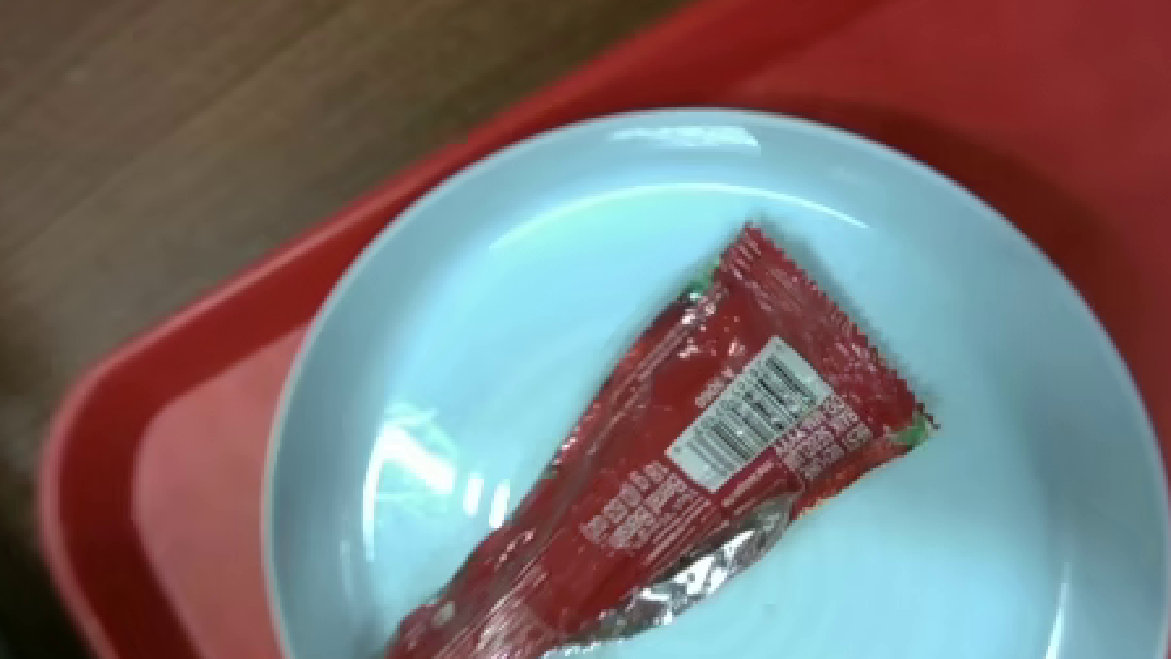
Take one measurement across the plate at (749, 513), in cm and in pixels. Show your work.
Real size ≈ 18.2 cm
Endpoints: (267, 513), (1169, 513)
Size in pixels = 1169 - 267 = 902 px
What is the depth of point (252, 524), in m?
0.22
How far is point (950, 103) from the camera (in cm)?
16.5
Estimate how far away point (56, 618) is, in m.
0.24
